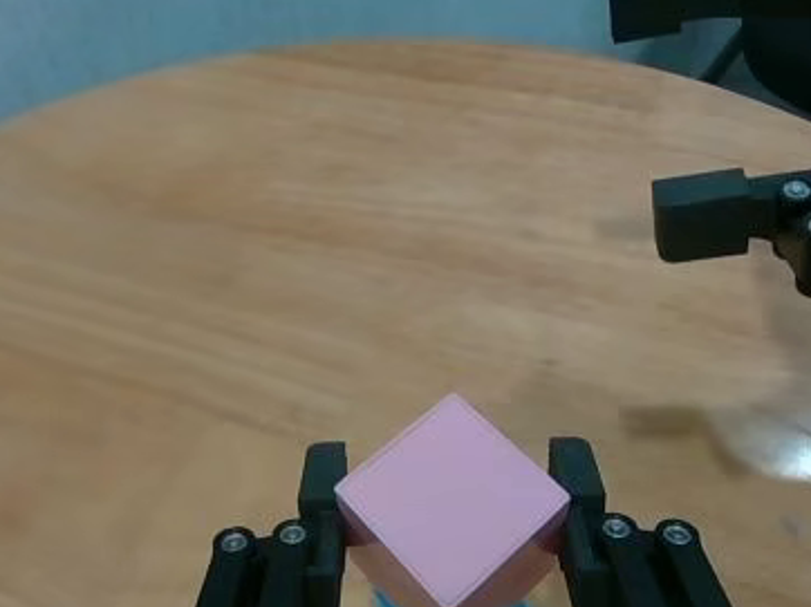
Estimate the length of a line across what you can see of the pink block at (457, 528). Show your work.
Real size ≈ 3.7 cm
Edge pixels: (380, 451), (525, 597)
Size in pixels = √((525 − 380)² + (597 − 451)²) = 206 px
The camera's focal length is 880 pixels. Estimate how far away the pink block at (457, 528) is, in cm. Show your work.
Depth = focal length × real size / size in pixels = 880 × 3.7 / 206 = 15.8 cm
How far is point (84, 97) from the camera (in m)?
0.44
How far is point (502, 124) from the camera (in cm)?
39.0
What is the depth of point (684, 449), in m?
0.27
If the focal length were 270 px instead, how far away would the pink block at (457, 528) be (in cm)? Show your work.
Depth = focal length × real size / size in pixels = 270 × 3.7 / 206 = 4.8 cm
